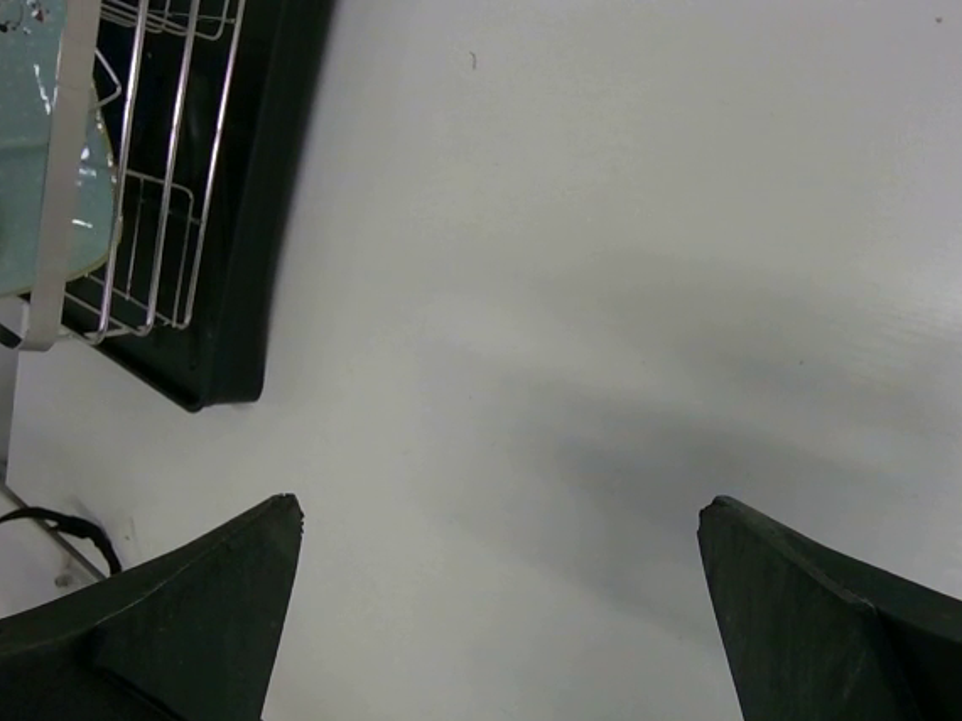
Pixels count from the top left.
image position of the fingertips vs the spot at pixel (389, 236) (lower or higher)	Lower
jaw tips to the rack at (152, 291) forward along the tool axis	8.2 inches
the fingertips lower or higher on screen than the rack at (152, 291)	Lower
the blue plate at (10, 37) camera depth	12.2 inches
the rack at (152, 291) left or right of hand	Left
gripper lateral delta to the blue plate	Left by 9.0 inches
